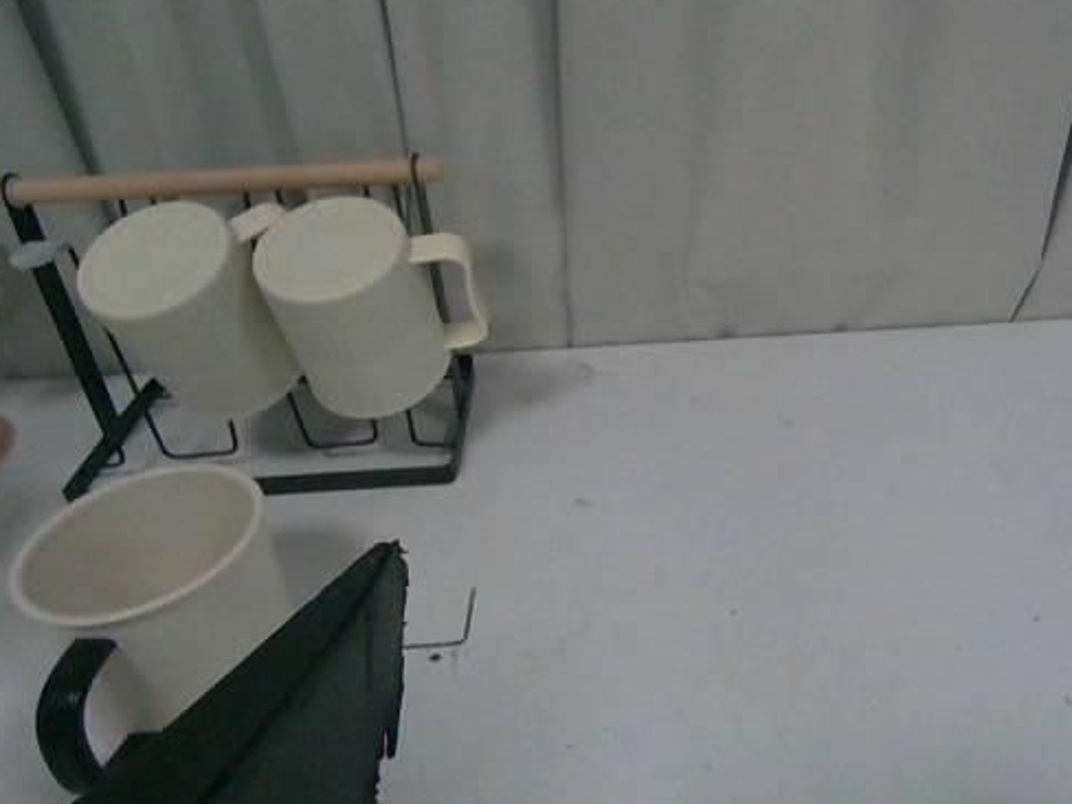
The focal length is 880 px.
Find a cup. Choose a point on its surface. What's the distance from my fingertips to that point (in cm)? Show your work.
Where the fingertips would meet: at (724, 547), depth ≈ 10.0 cm
Cup: at (339, 280), depth ≈ 41.9 cm
Ahead = object depth - fingertip depth = 41.9 - 10.0 = 31.9 cm
Right of the fingertips ≈ -16.0 cm
Down from the fingertips ≈ -5.7 cm
Total distance = √(ahead² + right² + down²) = √(31.9² + (-16.0)² + (-5.7)²) = 36.1 cm
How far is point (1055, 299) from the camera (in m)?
0.659
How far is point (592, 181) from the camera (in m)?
0.562
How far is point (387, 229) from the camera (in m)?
0.439
